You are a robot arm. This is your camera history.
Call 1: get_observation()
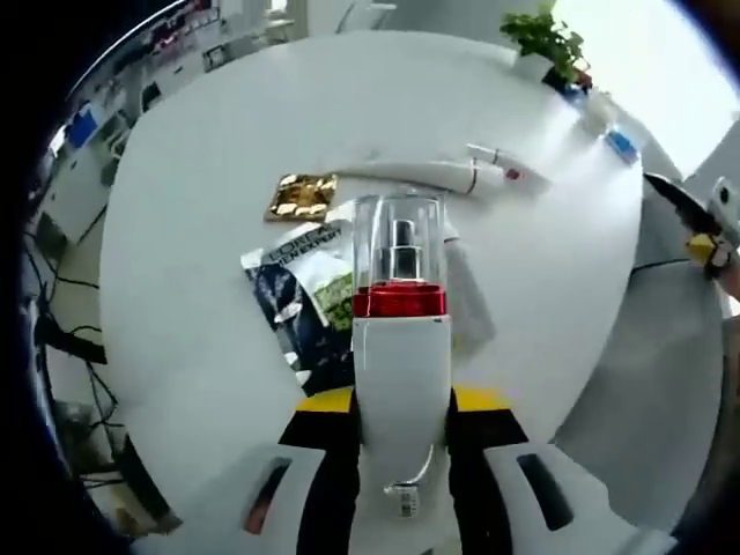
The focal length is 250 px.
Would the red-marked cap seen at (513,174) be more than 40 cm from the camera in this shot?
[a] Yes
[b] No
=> [b] No
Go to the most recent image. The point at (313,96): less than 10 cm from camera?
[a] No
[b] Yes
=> [a] No
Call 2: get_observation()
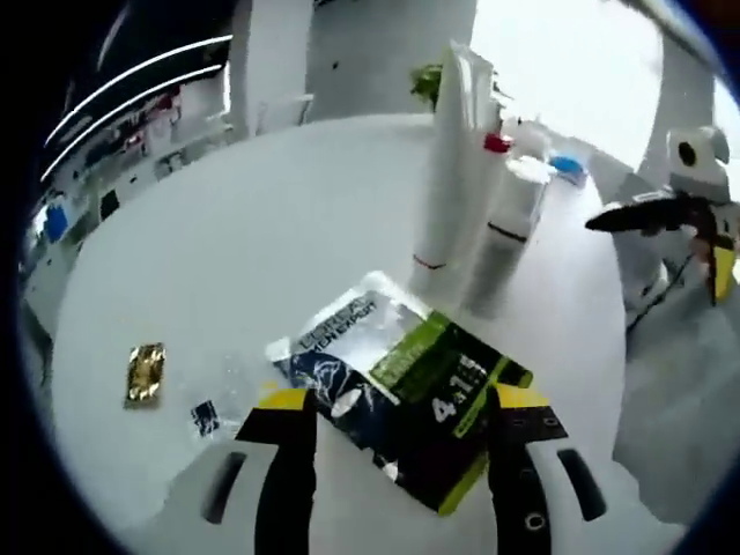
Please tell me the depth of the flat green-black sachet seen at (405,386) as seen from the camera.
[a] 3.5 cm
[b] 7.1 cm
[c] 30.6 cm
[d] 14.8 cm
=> [d] 14.8 cm
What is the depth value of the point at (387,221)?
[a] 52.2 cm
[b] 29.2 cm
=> [b] 29.2 cm
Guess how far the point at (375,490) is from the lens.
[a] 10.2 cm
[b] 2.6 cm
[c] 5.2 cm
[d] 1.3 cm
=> [a] 10.2 cm
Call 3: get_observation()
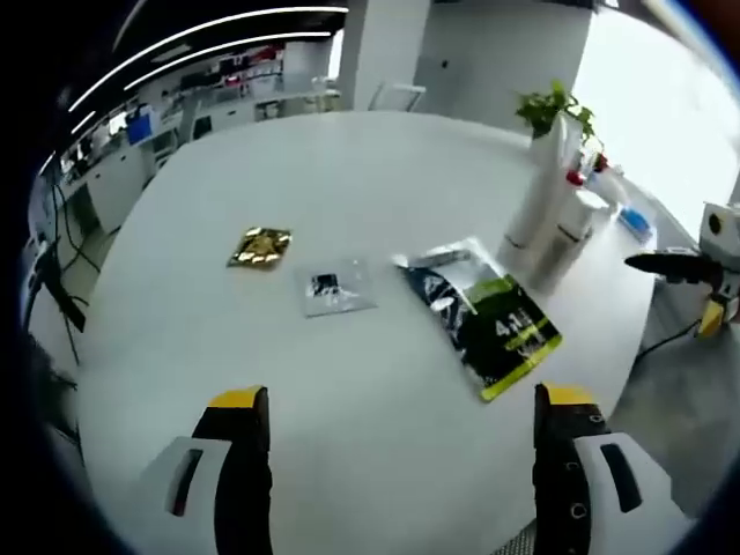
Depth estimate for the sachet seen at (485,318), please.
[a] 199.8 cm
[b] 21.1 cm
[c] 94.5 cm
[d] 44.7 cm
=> [b] 21.1 cm
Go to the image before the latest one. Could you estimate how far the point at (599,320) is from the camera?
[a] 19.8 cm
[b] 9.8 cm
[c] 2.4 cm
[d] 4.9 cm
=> [a] 19.8 cm
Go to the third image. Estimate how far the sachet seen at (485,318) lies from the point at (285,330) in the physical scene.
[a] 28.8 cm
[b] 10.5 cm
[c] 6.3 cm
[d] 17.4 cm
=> [d] 17.4 cm
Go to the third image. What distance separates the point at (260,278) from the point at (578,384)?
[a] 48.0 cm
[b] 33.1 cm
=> [b] 33.1 cm
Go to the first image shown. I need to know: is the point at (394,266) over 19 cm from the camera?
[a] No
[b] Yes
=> [a] No
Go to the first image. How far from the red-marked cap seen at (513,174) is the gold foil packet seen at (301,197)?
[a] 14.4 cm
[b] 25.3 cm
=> [b] 25.3 cm
